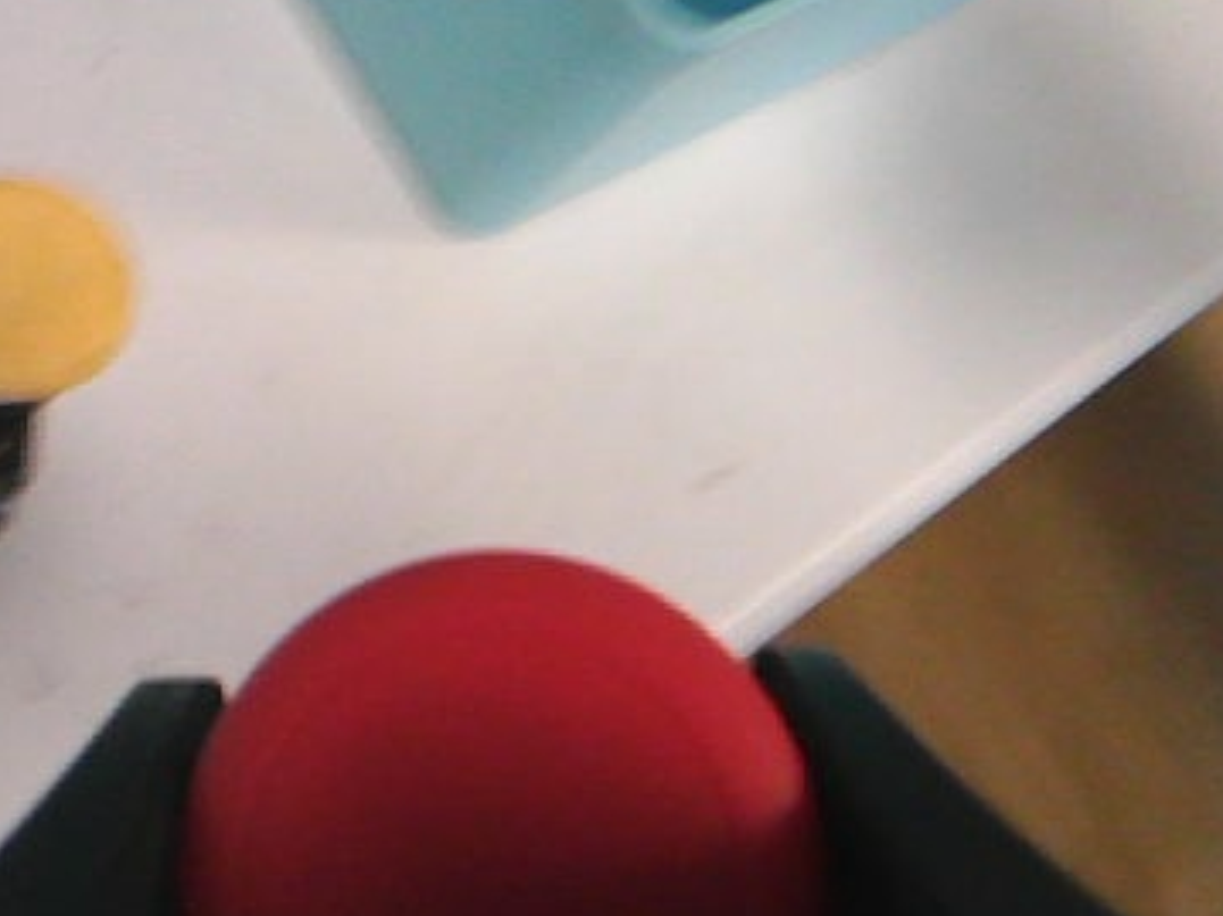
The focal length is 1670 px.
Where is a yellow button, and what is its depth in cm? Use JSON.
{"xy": [8, 277], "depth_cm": 27.4}
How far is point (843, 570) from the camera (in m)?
0.403
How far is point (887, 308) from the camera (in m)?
0.444
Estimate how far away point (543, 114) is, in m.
0.363
